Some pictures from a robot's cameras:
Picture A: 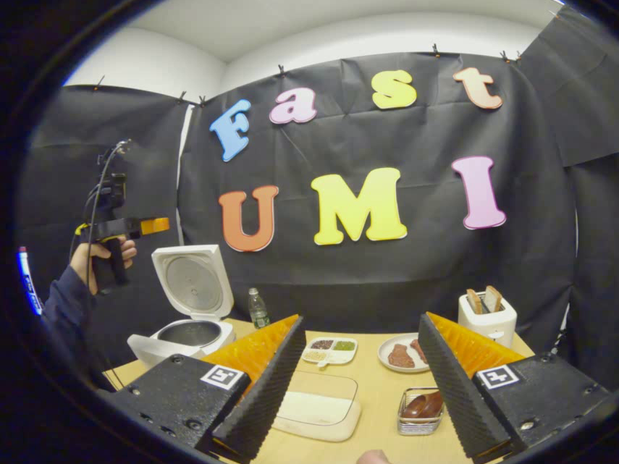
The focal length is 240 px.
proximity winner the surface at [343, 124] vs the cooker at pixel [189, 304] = cooker at pixel [189, 304]
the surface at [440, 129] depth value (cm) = 73
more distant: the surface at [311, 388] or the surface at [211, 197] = surface at [211, 197]
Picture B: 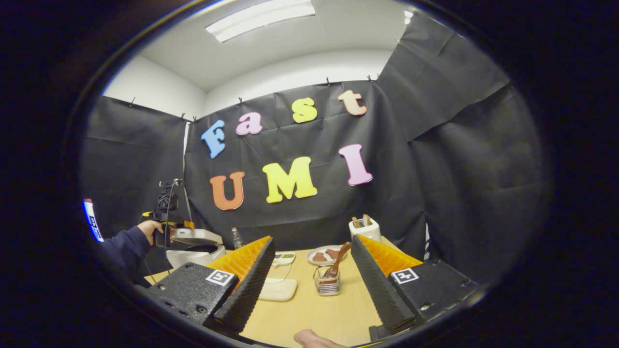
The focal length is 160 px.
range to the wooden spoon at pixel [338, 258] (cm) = 42
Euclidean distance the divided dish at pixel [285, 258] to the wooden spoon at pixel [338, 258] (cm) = 44
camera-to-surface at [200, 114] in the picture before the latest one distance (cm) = 121
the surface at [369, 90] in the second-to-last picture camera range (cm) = 86
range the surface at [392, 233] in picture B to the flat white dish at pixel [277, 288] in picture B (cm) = 87
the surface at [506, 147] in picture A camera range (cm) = 59
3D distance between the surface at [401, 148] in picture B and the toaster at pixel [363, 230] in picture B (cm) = 74
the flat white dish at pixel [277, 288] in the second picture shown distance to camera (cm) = 43
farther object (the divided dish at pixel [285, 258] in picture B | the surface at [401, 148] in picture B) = surface at [401, 148] in picture B
